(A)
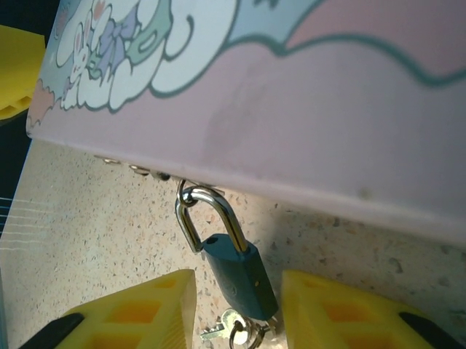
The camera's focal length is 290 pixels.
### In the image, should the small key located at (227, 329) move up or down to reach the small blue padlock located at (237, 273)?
up

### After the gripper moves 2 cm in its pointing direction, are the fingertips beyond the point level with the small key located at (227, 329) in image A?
yep

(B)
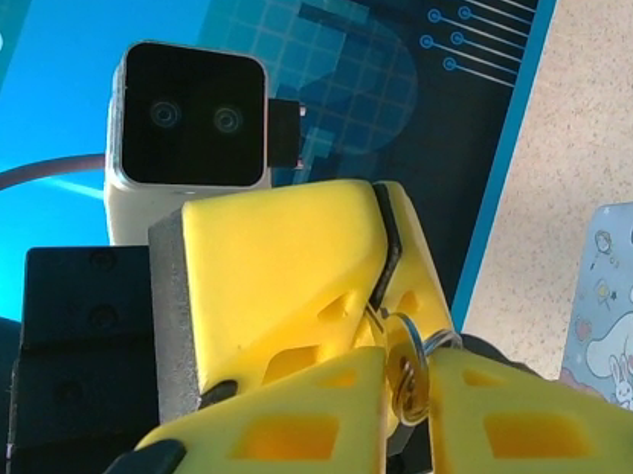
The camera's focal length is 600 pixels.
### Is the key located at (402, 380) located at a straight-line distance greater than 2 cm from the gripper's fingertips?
nope

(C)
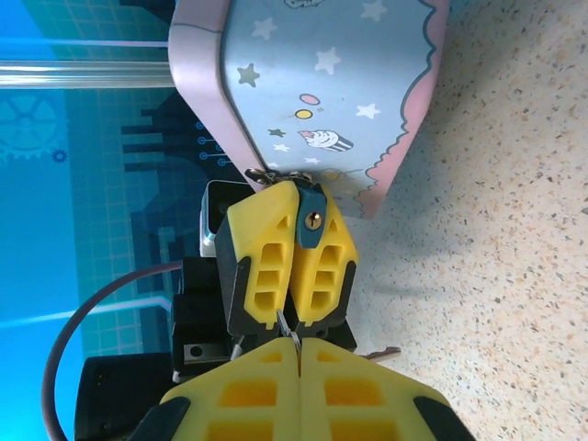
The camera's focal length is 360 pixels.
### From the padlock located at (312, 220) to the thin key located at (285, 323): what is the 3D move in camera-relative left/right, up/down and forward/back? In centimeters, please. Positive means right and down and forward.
-1.2, 4.9, 1.8

